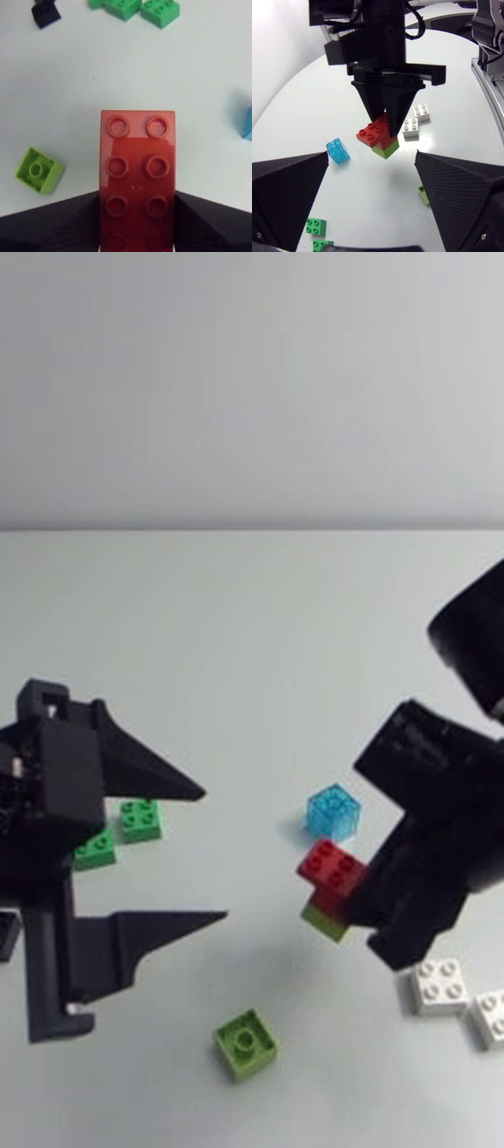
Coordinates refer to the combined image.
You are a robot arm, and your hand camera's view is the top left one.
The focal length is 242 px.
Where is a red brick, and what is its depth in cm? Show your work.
Pixel: (138, 183)
Edge pixels: (98, 184), (175, 184)
Apparent size = 175 - 98 = 77 px
Actual size ≈ 3.1 cm
Depth = focal length * actual size / apparent size = 242 * 3.1 / 77 = 9.7 cm
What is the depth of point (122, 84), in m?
0.229
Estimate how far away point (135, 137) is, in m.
0.099
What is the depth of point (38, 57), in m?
0.255
